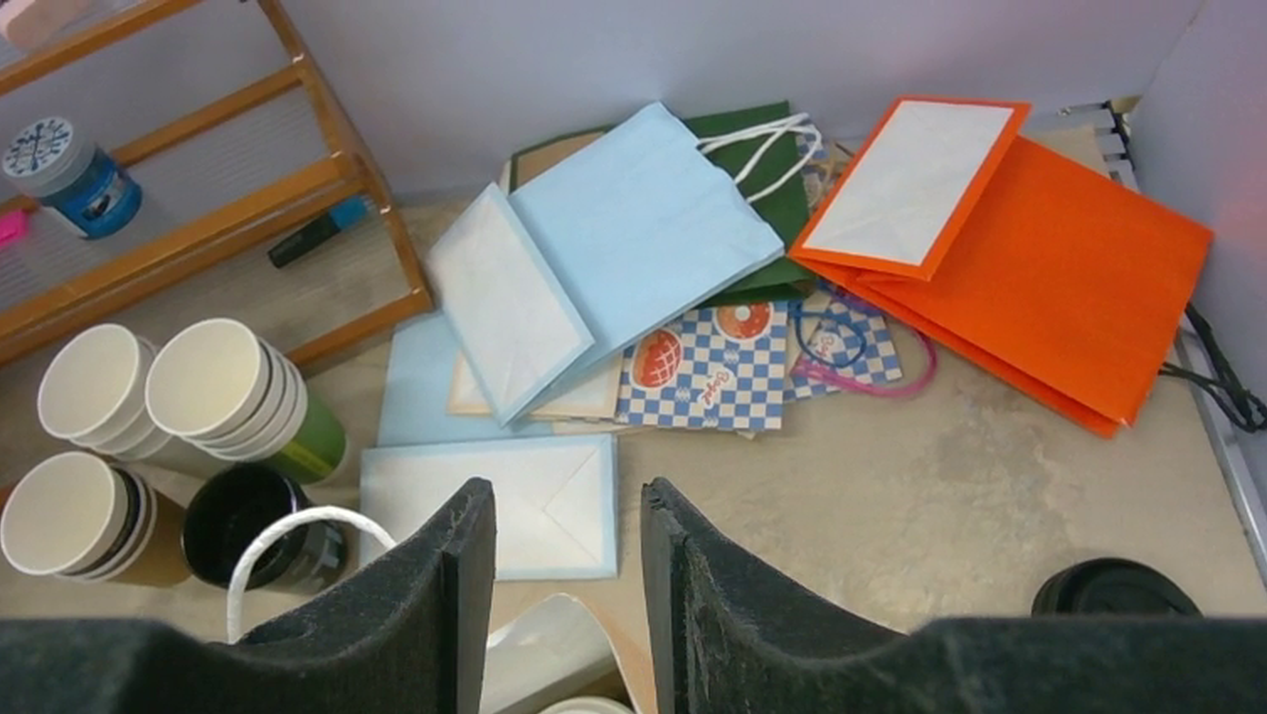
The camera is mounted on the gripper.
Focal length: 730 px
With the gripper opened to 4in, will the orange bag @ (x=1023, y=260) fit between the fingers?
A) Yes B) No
B)
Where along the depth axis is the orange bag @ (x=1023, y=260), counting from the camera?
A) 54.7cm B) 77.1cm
A)
